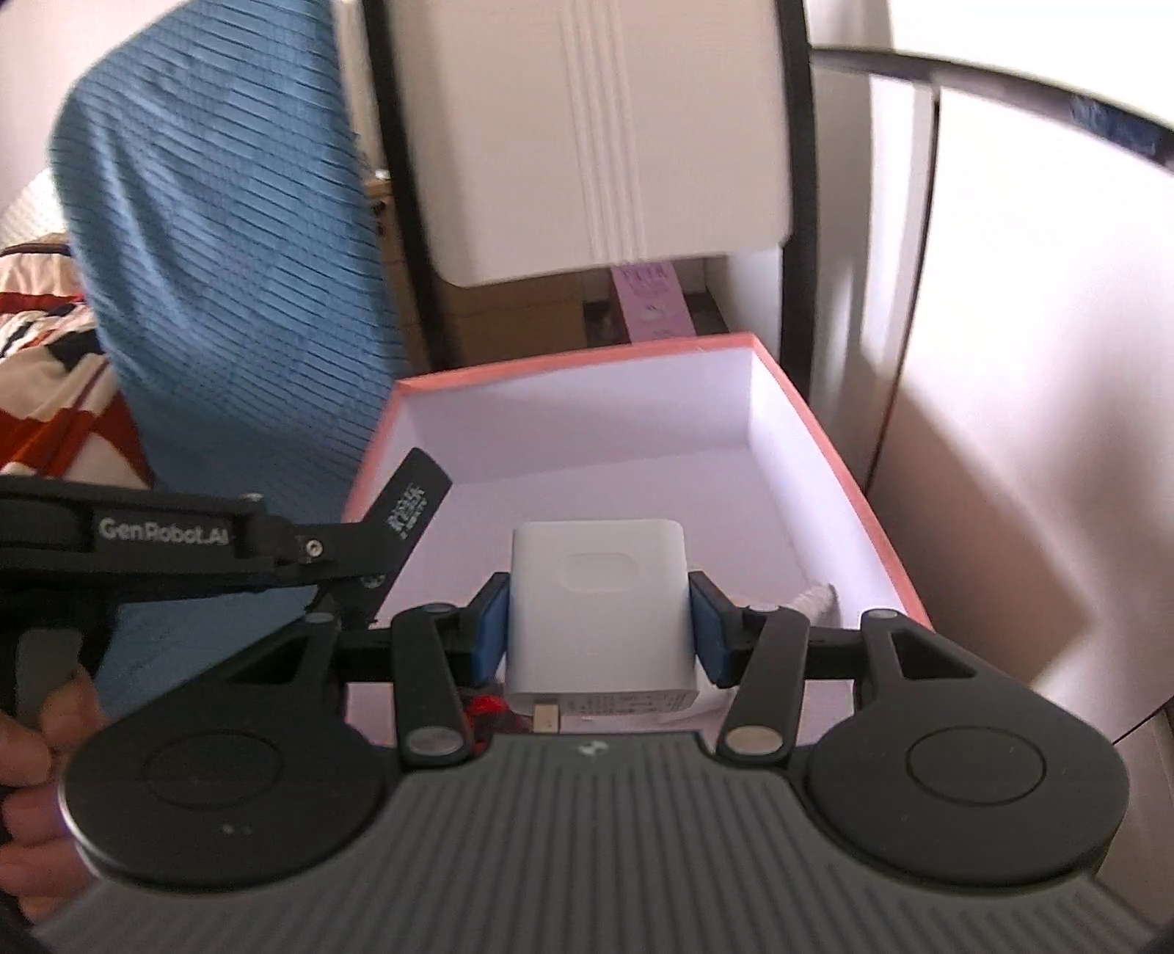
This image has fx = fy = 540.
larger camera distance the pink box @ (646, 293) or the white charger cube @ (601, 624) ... the pink box
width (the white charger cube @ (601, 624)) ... 3.9 centimeters
